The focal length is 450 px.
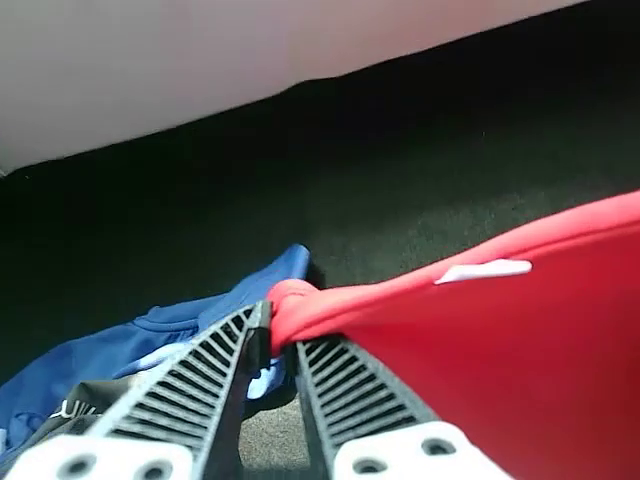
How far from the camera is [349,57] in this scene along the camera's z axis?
0.441 m

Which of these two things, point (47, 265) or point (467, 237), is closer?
point (467, 237)

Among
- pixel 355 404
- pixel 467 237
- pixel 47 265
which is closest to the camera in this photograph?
pixel 355 404

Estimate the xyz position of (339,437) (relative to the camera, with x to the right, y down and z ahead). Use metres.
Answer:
(0.005, 0.036, 0.081)

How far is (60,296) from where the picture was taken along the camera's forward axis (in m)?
0.466

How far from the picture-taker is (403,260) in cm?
36.1

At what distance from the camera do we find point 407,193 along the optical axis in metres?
0.390

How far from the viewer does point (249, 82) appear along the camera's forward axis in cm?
46.0

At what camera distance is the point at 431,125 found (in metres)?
0.414

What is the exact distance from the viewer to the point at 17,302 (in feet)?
1.581

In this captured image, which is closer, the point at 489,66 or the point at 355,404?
the point at 355,404

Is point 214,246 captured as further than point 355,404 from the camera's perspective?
Yes

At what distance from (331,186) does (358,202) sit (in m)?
0.033

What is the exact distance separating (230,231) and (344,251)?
0.387 feet

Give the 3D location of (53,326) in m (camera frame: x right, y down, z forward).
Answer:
(-0.252, 0.092, 0.450)

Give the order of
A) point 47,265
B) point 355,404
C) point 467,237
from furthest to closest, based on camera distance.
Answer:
point 47,265 → point 467,237 → point 355,404

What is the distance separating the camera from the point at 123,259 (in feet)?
1.514

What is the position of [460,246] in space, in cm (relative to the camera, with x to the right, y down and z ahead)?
(11.6, 1.0, 35.0)

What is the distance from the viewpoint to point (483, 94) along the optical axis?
0.411 meters

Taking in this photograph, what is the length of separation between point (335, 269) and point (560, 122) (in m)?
0.219

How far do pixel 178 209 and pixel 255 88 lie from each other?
0.147 m

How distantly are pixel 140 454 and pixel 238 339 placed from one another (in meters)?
0.043

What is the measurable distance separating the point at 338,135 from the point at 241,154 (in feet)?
0.345
